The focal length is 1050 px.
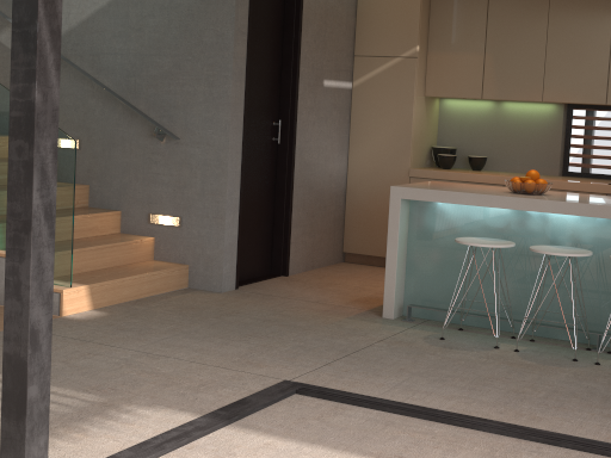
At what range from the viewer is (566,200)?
661 centimetres

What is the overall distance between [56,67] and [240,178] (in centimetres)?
417

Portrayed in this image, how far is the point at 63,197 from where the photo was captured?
6689 millimetres

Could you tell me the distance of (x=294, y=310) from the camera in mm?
7263

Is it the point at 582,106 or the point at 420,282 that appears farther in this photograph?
the point at 582,106

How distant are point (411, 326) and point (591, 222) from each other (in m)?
1.33

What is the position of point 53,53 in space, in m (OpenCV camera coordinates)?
(-0.88, -0.62, 3.66)

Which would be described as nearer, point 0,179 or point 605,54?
point 0,179

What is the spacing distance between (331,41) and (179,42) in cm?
165

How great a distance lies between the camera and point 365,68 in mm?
9307

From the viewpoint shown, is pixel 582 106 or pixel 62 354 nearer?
pixel 62 354

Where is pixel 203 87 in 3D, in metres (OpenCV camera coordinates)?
(-0.75, -1.04, 7.70)

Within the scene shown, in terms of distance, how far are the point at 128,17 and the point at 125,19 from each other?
27 millimetres

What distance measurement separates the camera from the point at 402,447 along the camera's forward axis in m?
4.55

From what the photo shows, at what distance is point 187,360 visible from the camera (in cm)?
573

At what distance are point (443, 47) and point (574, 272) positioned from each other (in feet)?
10.3

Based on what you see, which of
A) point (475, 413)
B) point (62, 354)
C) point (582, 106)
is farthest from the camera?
point (582, 106)

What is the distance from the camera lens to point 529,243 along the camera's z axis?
22.5 feet

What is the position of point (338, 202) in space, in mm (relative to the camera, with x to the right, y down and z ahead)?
(291, -240, 9383)

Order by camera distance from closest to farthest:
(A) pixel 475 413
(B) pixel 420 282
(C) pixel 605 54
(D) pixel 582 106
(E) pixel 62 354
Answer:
(A) pixel 475 413
(E) pixel 62 354
(B) pixel 420 282
(C) pixel 605 54
(D) pixel 582 106

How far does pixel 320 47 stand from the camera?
345 inches

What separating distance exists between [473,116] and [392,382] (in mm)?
4517

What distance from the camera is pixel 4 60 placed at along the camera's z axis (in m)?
8.57
